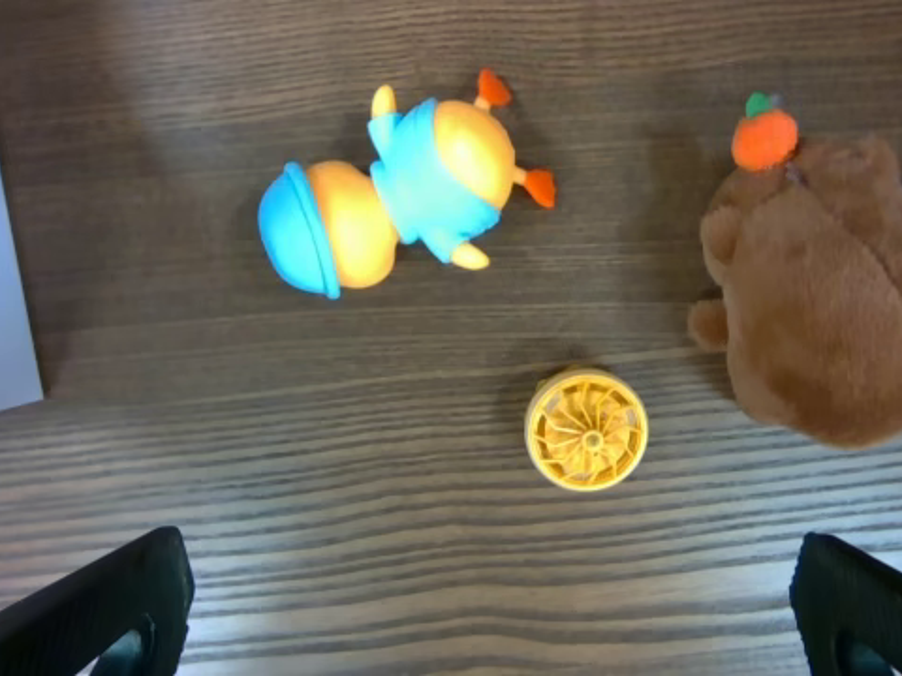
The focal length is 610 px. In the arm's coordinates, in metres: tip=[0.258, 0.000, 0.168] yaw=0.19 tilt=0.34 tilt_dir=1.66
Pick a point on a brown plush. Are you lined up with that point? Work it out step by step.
Brown plush: pixel (850, 325)
Where the gripper would land: (483, 377)
Gap right in the picture ≈ 0.114 m
Gap up in the picture ≈ 0.030 m
Picture right, in the arm's axes = (cos(yaw), sin(yaw)) = (cos(0.19), sin(0.19)) = (0.982, 0.189)
Picture up, in the arm's axes = (-sin(yaw), cos(yaw)) = (-0.189, 0.982)
Move = gap right × picture right + gap up × picture up = 0.114 × (0.982, 0.189) + 0.030 × (-0.189, 0.982) = (0.106, 0.051) m
New position = tip + move = (0.258, 0.000) + (0.106, 0.051) = (0.364, 0.051) m
Distance to move = √(0.106² + 0.051²) = 0.118 m
Lined up (within 0.02 m)? 0.118 ≥ 0.02, so no
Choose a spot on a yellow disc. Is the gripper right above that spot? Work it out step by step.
Yellow disc: pixel (587, 415)
Where the gripper would land: (483, 377)
Gap right in the picture ≈ 0.042 m
Gap up in the picture ≈ -0.012 m
Picture right, in the arm's axes = (cos(yaw), sin(yaw)) = (cos(0.19), sin(0.19)) = (0.982, 0.189)
Picture up, in the arm's axes = (-sin(yaw), cos(yaw)) = (-0.189, 0.982)
Move = gap right × picture right + gap up × picture up = 0.042 × (0.982, 0.189) + (-0.012) × (-0.189, 0.982) = (0.044, -0.004) m
New position = tip + move = (0.258, 0.000) + (0.044, -0.004) = (0.302, -0.004) m
Distance to move = √(0.044² + (-0.004)²) = 0.044 m
Lined up (within 0.02 m)? 0.044 ≥ 0.02, so no
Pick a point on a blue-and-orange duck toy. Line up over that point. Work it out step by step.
Blue-and-orange duck toy: pixel (341, 215)
Where the gripper would land: (483, 377)
Gap right in the picture ≈ -0.053 m
Gap up in the picture ≈ 0.067 m
Picture right, in the arm's axes = (cos(yaw), sin(yaw)) = (cos(0.19), sin(0.19)) = (0.982, 0.189)
Picture up, in the arm's axes = (-sin(yaw), cos(yaw)) = (-0.189, 0.982)
Move = gap right × picture right + gap up × picture up = -0.053 × (0.982, 0.189) + 0.067 × (-0.189, 0.982) = (-0.065, 0.056) m
New position = tip + move = (0.258, 0.000) + (-0.065, 0.056) = (0.193, 0.056) m
Distance to move = √((-0.065)² + 0.056²) = 0.086 m
Lined up already (within 0.02 m)? 0.086 ≥ 0.02, so no
